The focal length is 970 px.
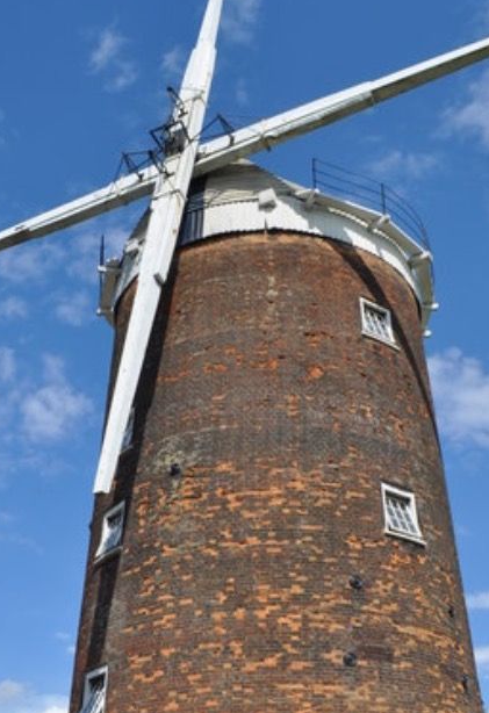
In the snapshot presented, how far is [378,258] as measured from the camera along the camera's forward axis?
1776 centimetres

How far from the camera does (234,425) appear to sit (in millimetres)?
14803

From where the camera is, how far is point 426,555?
47.7 feet

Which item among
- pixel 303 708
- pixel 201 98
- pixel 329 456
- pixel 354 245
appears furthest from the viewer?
pixel 201 98

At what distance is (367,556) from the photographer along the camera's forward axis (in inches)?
540

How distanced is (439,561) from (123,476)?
17.2 feet

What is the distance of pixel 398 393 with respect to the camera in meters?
16.2

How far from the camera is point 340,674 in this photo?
41.3 feet

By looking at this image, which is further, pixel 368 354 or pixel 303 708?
pixel 368 354

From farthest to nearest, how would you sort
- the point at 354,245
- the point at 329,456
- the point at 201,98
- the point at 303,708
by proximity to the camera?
1. the point at 201,98
2. the point at 354,245
3. the point at 329,456
4. the point at 303,708

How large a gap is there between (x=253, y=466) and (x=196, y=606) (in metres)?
2.27

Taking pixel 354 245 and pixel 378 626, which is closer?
pixel 378 626

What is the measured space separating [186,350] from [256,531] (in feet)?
12.1

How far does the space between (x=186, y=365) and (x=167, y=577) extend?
3705 mm

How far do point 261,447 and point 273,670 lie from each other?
3.40 metres

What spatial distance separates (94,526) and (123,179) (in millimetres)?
7211

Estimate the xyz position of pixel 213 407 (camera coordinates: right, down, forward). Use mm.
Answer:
(-490, 793, 15139)

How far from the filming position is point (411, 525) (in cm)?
1472

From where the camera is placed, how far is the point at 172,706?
12669 mm

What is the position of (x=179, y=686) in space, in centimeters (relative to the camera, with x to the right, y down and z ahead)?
(-88, 444, 1276)

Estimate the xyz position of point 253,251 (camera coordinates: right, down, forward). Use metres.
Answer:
(0.16, -1.80, 16.77)

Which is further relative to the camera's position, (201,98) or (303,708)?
(201,98)

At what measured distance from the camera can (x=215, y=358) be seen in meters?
15.7
